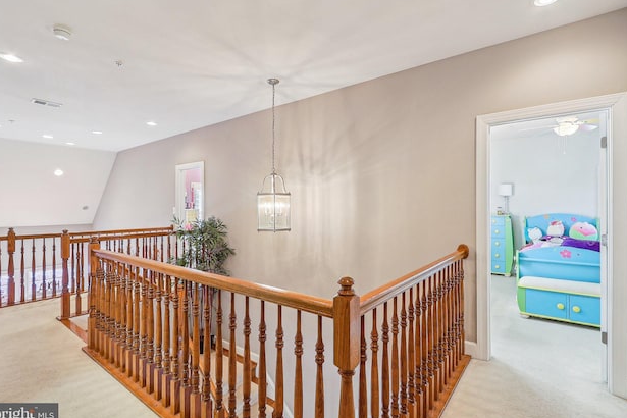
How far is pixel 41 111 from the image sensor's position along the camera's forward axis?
13.8 ft

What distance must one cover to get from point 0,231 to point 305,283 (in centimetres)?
730

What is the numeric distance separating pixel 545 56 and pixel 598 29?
31cm

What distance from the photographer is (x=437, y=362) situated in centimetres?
198

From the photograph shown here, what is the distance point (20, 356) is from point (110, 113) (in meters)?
3.13

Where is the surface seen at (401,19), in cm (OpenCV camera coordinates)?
(63, -136, 220)

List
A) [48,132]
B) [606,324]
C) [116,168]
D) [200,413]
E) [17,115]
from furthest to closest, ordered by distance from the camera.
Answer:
[116,168] → [48,132] → [17,115] → [606,324] → [200,413]

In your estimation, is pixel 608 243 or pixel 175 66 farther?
pixel 175 66

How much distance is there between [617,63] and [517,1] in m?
0.83

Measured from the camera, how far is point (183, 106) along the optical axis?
408 cm

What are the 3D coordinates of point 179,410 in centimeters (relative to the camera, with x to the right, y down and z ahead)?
(-84, 126, 193)

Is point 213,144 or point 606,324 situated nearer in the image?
point 606,324

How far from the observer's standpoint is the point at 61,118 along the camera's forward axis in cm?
455

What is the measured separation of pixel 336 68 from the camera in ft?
9.76

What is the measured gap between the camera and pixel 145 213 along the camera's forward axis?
20.6ft

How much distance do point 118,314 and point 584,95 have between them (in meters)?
3.85

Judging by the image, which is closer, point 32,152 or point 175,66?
point 175,66

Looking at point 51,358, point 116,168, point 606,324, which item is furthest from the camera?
point 116,168

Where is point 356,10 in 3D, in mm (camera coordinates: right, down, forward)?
(294, -1361, 2106)

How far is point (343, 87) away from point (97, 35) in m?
2.26

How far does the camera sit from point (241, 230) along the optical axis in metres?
4.56

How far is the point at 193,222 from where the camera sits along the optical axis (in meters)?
5.11

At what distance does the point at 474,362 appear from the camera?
2.51 meters
